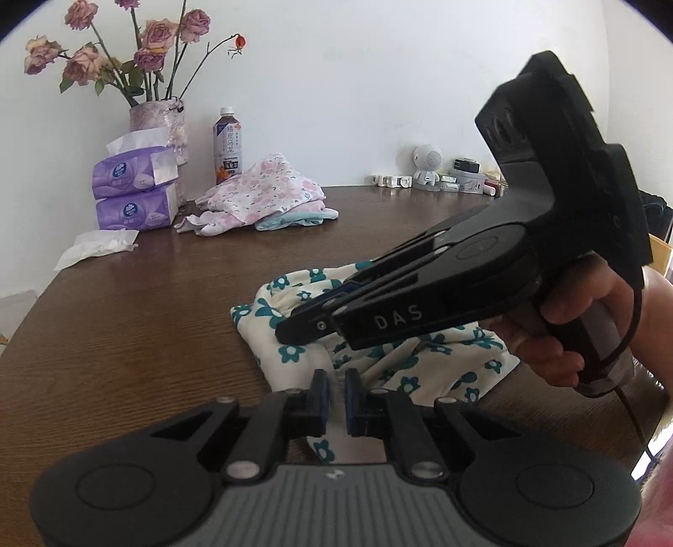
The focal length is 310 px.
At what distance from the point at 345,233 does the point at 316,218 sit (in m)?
0.056

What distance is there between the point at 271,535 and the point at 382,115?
88.1 cm

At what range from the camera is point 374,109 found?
0.706 metres

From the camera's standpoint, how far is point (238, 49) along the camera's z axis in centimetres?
43.7

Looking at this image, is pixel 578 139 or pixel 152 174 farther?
pixel 152 174

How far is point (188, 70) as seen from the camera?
0.472 meters

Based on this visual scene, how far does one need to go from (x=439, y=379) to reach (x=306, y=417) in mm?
94

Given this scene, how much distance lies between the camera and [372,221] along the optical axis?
505mm

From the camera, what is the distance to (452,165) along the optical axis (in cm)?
86.6

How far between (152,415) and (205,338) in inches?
3.16

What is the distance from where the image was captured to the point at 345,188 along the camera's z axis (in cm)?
74.5

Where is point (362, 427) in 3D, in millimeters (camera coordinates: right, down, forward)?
(9, 41, 98)

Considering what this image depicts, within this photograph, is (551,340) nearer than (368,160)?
Yes

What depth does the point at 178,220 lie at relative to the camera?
504mm

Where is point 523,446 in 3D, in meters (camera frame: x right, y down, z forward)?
(0.045, 0.034, 0.060)

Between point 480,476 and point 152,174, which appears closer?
point 480,476

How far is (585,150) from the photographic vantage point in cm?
6.8

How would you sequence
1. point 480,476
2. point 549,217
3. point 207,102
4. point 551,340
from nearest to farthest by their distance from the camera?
1. point 480,476
2. point 549,217
3. point 551,340
4. point 207,102

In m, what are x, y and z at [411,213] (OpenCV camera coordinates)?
(0.142, -0.175, 0.570)

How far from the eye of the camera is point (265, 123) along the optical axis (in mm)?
639

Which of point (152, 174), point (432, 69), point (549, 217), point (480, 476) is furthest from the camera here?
point (432, 69)

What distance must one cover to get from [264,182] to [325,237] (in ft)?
0.600

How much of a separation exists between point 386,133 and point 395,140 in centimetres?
3.6
